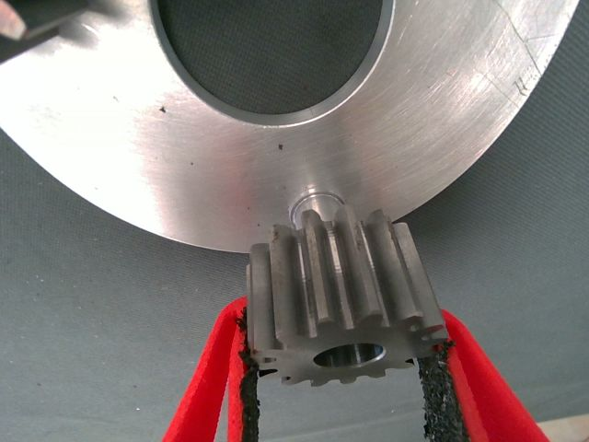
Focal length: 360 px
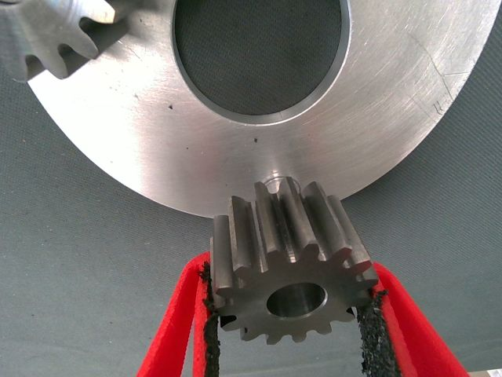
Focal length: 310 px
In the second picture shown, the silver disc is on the left.
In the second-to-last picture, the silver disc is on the left.
